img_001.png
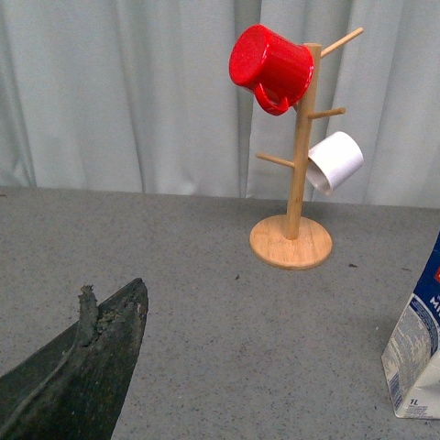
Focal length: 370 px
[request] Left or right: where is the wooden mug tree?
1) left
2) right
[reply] 2
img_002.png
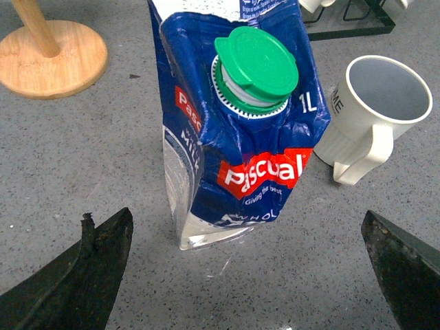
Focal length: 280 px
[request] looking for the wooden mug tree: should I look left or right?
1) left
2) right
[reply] 1
